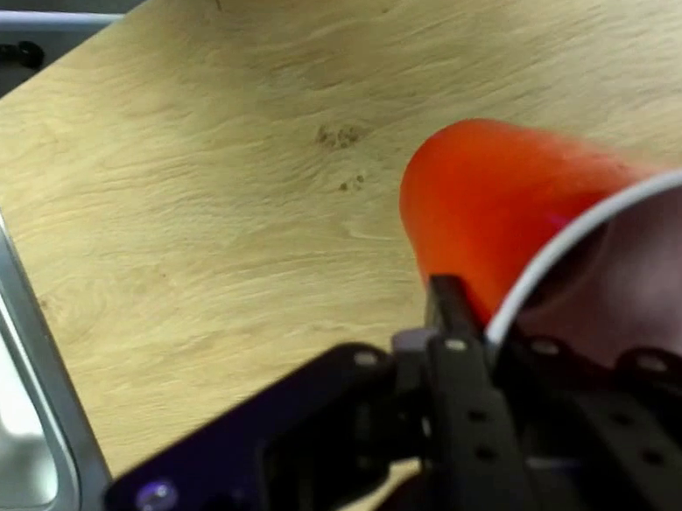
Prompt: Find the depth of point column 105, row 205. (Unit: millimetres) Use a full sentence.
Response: Relative to the camera, point column 105, row 205 sits at a depth of 473 millimetres.

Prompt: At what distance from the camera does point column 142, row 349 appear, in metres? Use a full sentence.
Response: From the lens, point column 142, row 349 is about 0.501 metres away.

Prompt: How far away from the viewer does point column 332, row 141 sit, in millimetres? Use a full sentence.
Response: Point column 332, row 141 is at a depth of 361 millimetres.

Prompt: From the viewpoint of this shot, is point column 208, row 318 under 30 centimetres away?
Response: Nope.

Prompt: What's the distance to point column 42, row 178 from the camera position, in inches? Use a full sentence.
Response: Measured from the camera, point column 42, row 178 is 19.7 inches away.

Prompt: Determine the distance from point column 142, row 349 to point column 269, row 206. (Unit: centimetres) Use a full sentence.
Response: From point column 142, row 349 to point column 269, row 206 it is 18.5 centimetres.

